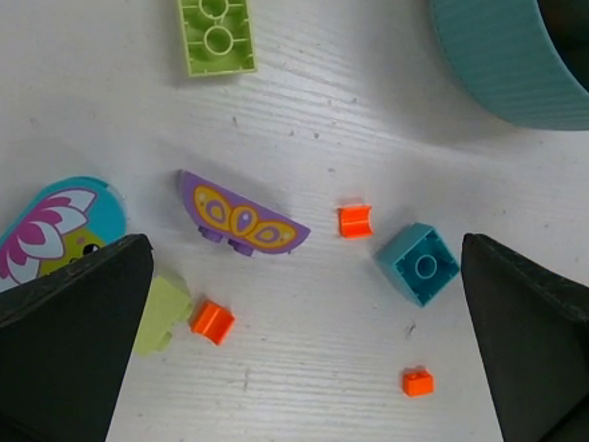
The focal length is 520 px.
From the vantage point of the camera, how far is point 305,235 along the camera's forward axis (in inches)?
9.73

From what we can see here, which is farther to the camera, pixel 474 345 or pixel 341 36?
pixel 474 345

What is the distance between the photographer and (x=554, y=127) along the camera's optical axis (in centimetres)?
26.2

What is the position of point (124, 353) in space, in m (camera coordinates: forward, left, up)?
(0.137, 0.043, -0.033)

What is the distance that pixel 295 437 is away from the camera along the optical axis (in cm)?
29.2

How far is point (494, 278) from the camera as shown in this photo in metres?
0.120

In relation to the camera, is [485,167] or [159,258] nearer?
[159,258]

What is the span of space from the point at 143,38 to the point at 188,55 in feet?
0.103

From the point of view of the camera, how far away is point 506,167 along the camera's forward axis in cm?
31.2

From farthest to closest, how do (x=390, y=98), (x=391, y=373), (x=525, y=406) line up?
(x=391, y=373)
(x=390, y=98)
(x=525, y=406)

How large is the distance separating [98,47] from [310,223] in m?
0.134

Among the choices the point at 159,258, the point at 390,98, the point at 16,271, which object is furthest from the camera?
the point at 390,98

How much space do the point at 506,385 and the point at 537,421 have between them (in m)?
0.017

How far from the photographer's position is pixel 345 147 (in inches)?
11.06

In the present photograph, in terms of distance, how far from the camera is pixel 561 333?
86 millimetres

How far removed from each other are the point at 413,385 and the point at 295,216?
0.121 meters

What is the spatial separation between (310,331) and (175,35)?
0.167 metres

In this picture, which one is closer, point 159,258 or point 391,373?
point 159,258

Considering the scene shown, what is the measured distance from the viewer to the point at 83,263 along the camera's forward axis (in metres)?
0.122

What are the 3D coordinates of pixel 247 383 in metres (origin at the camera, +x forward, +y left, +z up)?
(0.280, 0.024, -0.085)

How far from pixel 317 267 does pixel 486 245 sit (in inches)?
6.37

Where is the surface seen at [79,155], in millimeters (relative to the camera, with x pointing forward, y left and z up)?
(244, 99, 30)

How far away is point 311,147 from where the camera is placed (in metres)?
0.275
